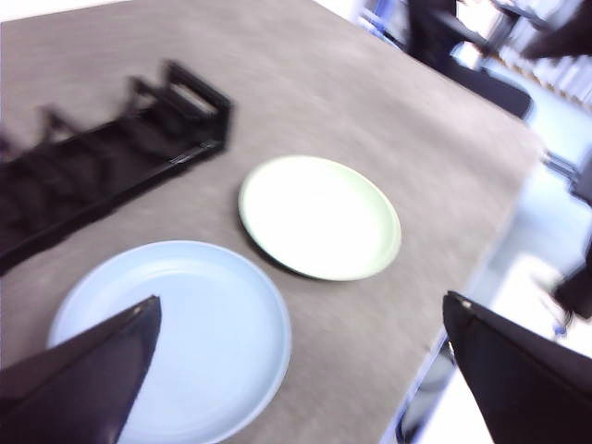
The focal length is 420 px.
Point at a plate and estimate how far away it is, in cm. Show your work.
Position in the image: (317, 216)
Endpoints: (241, 187), (397, 249)
Span in pixels = √((397 − 241)² + (249 − 187)²) = 168 px
True span ≈ 21.4 cm
Distance = focal length × true span / span in pixels = 420 × 21.4 / 168 = 53.5 cm
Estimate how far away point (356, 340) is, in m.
0.44
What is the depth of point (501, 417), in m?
0.07
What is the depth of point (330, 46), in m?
0.88
